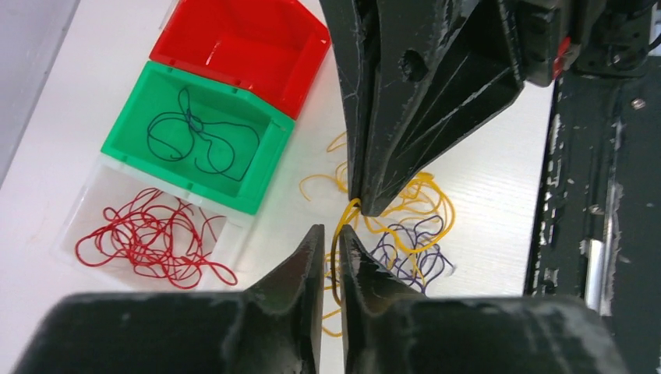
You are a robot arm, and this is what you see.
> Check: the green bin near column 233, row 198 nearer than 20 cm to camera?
no
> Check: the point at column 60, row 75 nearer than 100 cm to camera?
yes
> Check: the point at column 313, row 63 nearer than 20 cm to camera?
no
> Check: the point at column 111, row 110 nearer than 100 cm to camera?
yes
